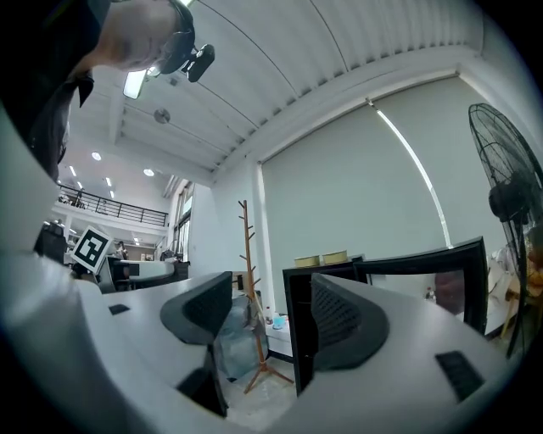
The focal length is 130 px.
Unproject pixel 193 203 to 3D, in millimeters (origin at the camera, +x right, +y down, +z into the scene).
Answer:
(-2144, -289, 3190)

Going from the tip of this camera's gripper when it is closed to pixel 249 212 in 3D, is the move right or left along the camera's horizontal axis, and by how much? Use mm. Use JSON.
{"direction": "left", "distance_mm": 287}

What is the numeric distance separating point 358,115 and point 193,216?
3.730 m

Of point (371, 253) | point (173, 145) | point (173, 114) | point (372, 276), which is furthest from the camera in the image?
point (173, 145)

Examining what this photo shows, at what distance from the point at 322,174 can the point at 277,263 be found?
1.113m

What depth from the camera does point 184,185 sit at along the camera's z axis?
18.424 ft

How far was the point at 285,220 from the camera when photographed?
147.0cm

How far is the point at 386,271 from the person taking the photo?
0.260 metres

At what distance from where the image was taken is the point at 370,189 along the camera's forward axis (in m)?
0.966

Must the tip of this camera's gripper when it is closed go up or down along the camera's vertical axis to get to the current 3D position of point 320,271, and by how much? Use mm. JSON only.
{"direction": "down", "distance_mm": 193}

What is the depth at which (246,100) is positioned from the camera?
1288 mm

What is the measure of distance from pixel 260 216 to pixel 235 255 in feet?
2.029

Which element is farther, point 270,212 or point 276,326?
point 270,212

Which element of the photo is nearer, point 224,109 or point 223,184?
point 224,109

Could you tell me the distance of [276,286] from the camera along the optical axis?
4.394ft

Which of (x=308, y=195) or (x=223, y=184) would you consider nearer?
(x=308, y=195)

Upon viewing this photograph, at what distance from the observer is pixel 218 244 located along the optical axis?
1937mm

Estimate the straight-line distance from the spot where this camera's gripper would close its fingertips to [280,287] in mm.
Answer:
1428

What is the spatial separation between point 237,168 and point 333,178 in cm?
151.3

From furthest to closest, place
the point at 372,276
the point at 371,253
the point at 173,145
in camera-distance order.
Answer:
the point at 173,145, the point at 371,253, the point at 372,276

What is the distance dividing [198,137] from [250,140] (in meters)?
0.837

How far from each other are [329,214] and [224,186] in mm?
1792

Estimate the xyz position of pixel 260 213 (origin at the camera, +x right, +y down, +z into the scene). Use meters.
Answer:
(-0.154, -0.005, 1.607)

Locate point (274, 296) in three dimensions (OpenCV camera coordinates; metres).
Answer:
(0.025, 0.944, 1.314)

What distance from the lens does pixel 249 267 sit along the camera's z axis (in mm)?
1007

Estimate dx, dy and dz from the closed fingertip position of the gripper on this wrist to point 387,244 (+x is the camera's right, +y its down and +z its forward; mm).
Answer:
(937, 198, 711)

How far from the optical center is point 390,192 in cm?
85.1
